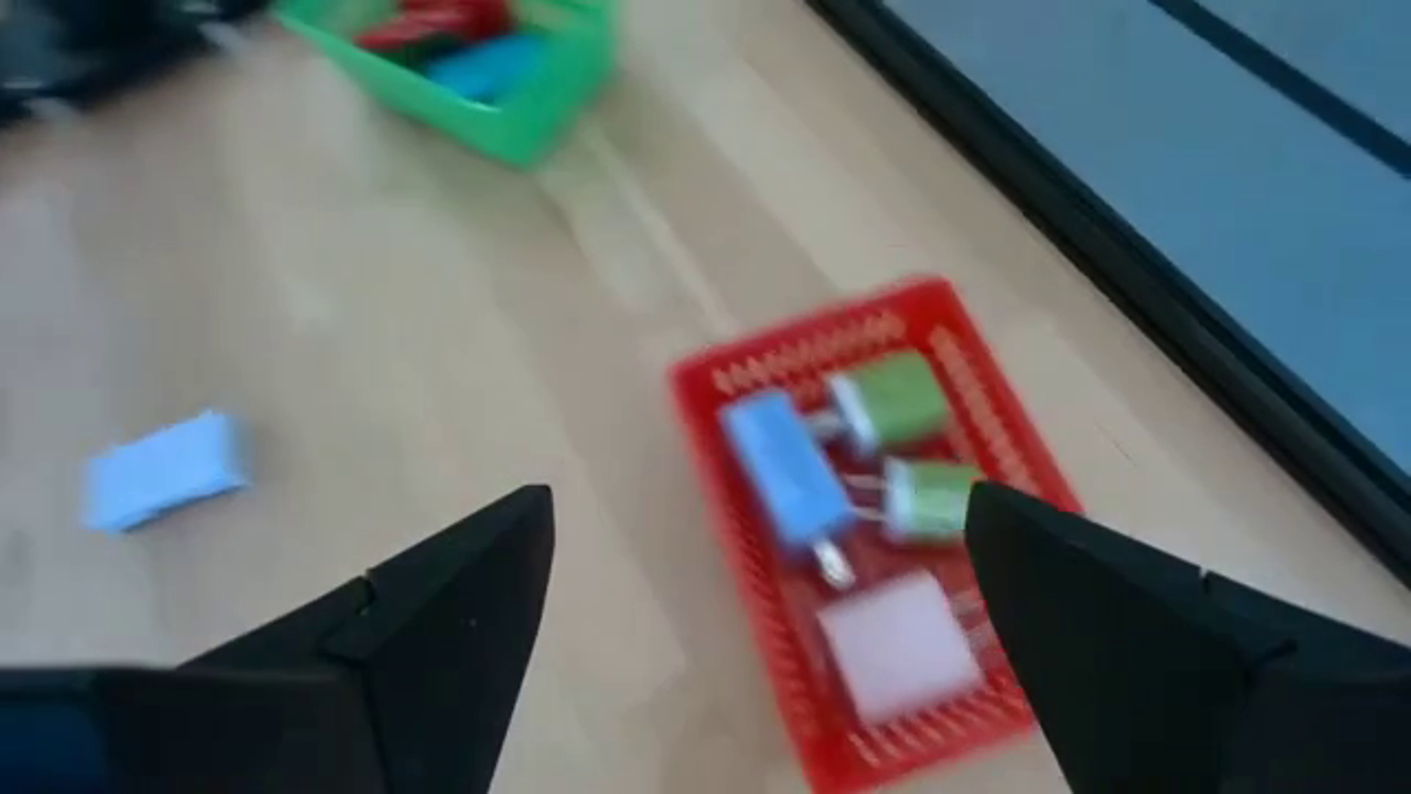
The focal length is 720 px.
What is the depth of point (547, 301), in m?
0.352
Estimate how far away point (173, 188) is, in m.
0.406
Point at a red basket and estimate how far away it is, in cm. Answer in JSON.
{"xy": [854, 757], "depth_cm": 22.7}
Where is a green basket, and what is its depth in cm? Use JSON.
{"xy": [512, 129], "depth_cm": 35.5}
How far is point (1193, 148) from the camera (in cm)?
133.7
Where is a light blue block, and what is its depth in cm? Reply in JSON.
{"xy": [168, 470], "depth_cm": 31.6}
